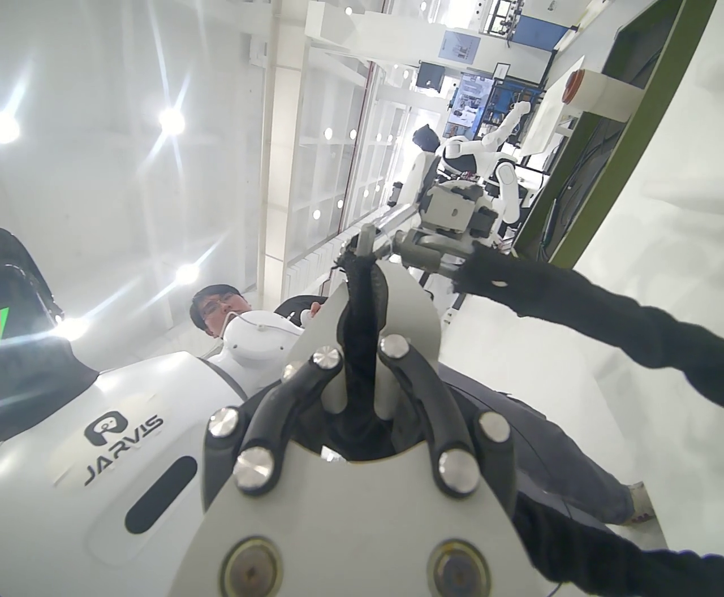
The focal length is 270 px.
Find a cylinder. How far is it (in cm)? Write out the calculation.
Location: (591, 92)
Edges: (597, 115), (608, 76)
Apparent size = sqrt((608 - 597)**2 + (115 - 76)**2) = 41 px
Physical size ~ 7.7 cm
Depth = focal length * physical size / apparent size = 270 * 7.7 / 41 = 50.7 cm
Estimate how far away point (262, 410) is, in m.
0.071
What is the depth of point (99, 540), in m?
0.178
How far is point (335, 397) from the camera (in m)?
0.092
